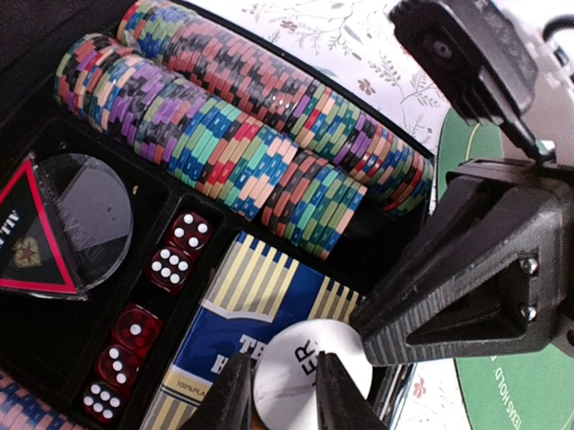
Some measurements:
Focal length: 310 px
camera range to pixel (156, 312): 11.2 centimeters
more remote of pixel (228, 296) and pixel (354, 289): Pixel (354, 289)
pixel (164, 47) camera range: 12.2 centimeters
pixel (144, 21) depth: 11.7 centimeters
farther from camera (pixel (94, 133) vs pixel (536, 280)): Pixel (94, 133)
pixel (228, 296) → pixel (536, 280) length: 11.0 centimeters
